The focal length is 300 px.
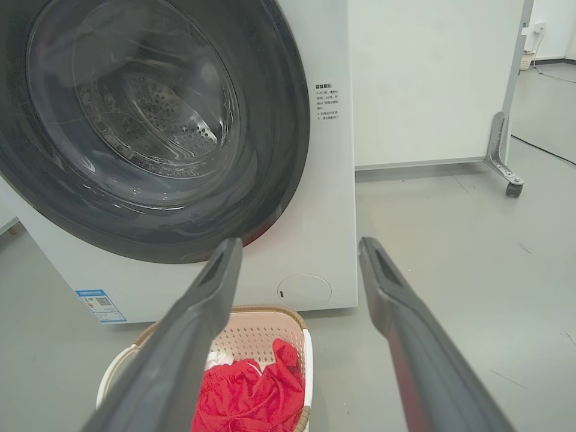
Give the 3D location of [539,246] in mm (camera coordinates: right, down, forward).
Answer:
(636, 76, 692)

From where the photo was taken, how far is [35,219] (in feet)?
1.818

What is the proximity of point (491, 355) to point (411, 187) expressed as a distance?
0.691 m

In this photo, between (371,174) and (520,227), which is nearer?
(520,227)

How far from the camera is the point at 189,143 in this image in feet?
1.664

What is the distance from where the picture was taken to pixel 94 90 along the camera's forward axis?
470mm

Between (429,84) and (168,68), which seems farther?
(429,84)

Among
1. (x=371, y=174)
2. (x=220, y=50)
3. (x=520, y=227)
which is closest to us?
(x=220, y=50)

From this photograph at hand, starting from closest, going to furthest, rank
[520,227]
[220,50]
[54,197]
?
[220,50], [54,197], [520,227]

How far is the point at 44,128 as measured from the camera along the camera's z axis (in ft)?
1.550

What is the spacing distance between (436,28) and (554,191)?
63.1 centimetres

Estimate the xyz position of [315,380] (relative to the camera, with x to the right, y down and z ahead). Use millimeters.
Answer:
(50, 305, 525)

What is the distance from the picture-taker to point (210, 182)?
1.610ft

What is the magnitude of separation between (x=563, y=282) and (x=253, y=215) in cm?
68.1

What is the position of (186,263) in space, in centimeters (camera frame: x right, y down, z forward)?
(-17.8, 8.5, 53.4)

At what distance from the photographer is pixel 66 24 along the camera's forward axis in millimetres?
402

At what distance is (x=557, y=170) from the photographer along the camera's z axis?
99.6 cm

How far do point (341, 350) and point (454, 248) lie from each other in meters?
0.422

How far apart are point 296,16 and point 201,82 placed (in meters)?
0.157

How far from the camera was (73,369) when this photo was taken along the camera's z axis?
67.2 cm

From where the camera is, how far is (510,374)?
0.452 metres

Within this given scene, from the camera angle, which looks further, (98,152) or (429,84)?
(429,84)

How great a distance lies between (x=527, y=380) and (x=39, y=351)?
106.5 centimetres
